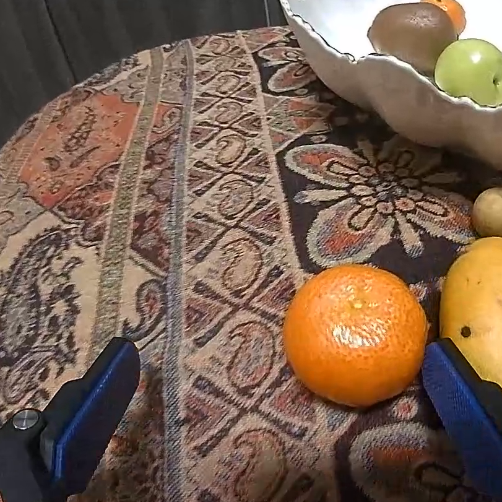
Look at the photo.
How much distance separates the camera from the small tan fruit at (499, 211)?

142 mm

Tell me the distance between the small tan fruit at (499, 211) and the green apple at (471, 69).

86 mm

Measure the width of the orange at (354, 323) from the image.

43 mm

I'd like to know the distance between the orange at (354, 323) and the kiwi at (413, 32).

200 mm

